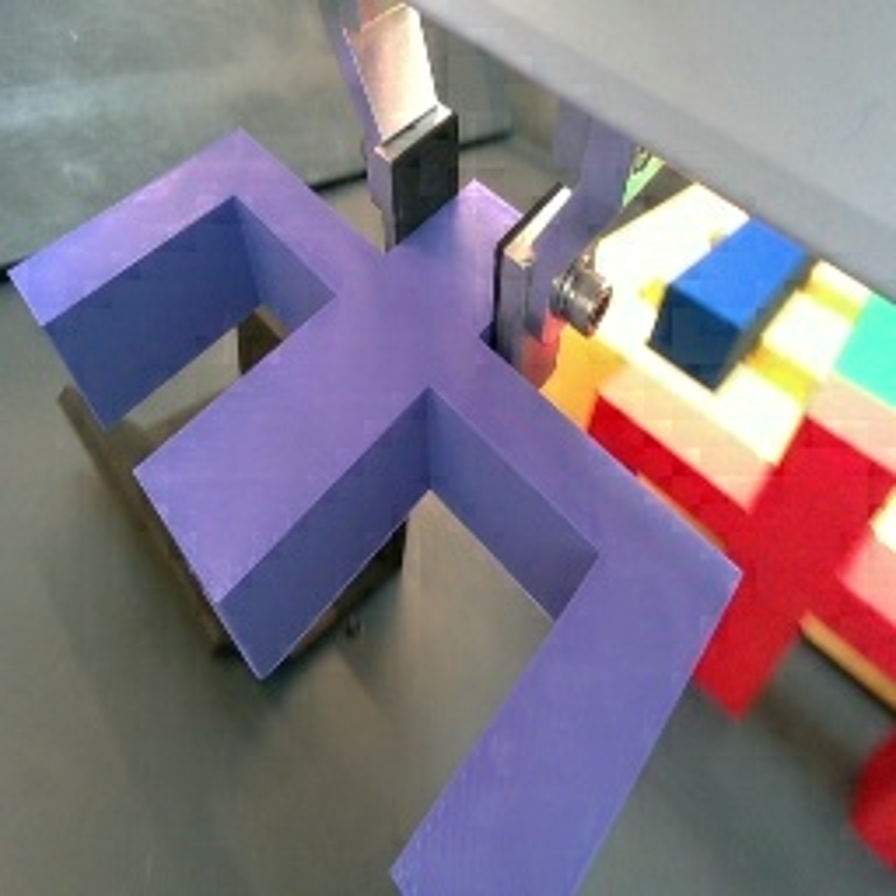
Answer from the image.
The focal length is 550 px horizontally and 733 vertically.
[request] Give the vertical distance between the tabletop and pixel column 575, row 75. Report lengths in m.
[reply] Its height is 0.17 m.
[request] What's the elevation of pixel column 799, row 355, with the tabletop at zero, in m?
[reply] Its height is 0.05 m.
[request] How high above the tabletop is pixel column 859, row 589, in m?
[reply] It's 0.07 m up.
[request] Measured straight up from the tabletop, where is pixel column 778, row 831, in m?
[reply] Its height is 0.00 m.
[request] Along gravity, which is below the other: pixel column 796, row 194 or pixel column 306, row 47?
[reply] It's pixel column 306, row 47.
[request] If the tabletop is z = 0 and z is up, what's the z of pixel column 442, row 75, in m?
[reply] Its height is 0.04 m.
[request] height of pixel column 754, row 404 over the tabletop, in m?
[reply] Its height is 0.05 m.
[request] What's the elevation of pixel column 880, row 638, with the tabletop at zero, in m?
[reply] It's 0.06 m up.
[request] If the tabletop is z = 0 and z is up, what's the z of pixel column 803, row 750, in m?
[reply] It's 0.00 m up.
